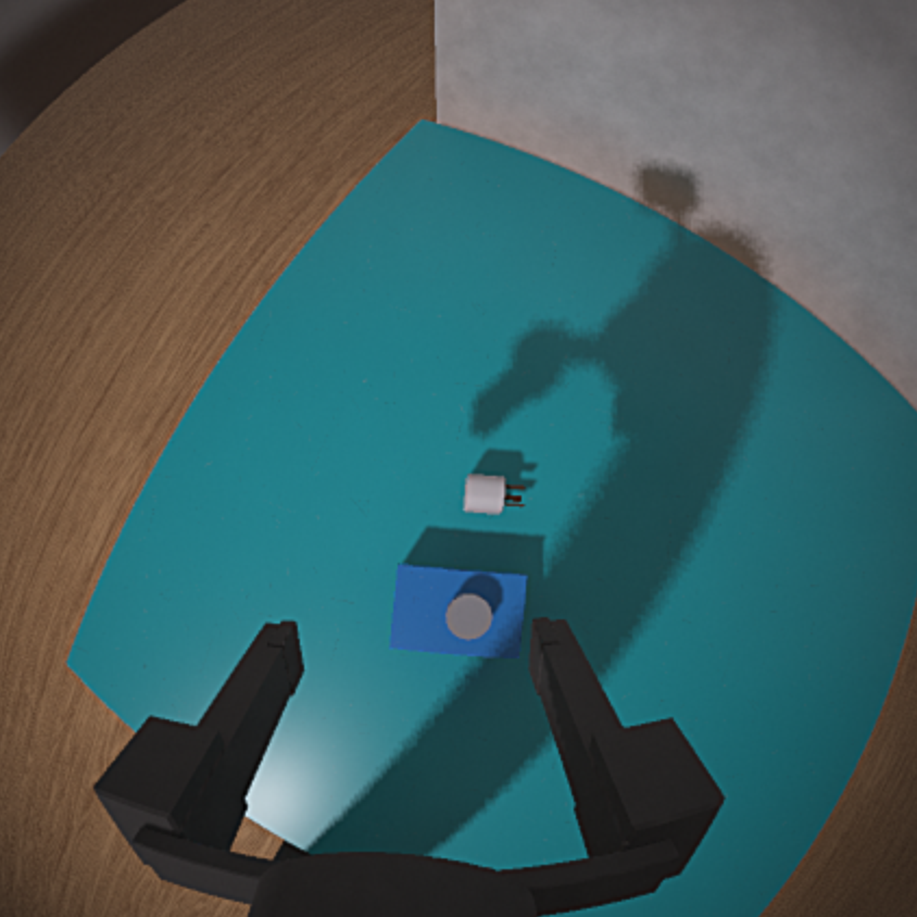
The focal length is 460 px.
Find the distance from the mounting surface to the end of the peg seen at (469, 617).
0.016 m.

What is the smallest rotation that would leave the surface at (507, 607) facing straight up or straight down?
0 deg.

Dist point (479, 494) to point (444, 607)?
0.080 m.

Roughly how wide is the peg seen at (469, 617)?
0.029 m.

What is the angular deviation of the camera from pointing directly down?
13 deg.

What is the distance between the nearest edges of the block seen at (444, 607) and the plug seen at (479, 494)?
0.043 m.

